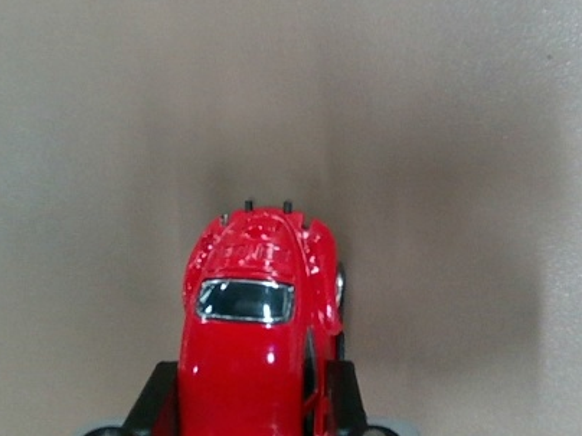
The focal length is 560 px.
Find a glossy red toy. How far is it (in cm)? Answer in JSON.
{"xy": [262, 275], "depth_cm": 14.0}
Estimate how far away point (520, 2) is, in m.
0.143
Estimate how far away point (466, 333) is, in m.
0.162
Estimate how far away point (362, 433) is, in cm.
11.7
